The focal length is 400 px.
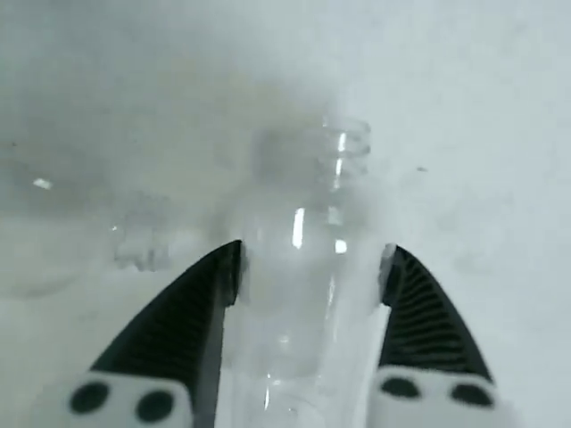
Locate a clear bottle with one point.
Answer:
(303,268)

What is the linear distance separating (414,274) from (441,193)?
2.6cm

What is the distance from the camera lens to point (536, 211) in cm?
12.3

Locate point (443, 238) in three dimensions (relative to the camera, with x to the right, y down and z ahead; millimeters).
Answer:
(47, 8, 127)

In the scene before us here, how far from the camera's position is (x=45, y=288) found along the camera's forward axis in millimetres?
133

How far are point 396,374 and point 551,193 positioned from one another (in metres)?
0.081

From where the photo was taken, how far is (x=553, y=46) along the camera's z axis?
105mm

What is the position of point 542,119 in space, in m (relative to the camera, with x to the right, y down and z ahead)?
(0.069, -0.026, 0.112)

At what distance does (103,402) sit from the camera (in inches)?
2.76

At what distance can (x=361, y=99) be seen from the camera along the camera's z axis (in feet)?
0.359

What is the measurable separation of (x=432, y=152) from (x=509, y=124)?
2.2 cm

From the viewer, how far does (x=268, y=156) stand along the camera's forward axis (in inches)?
4.55

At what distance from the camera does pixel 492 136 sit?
0.374 feet

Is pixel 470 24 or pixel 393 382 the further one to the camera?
pixel 470 24

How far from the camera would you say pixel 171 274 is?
131mm

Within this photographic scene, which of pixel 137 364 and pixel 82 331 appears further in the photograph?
pixel 82 331

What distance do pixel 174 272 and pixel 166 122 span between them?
0.160 ft
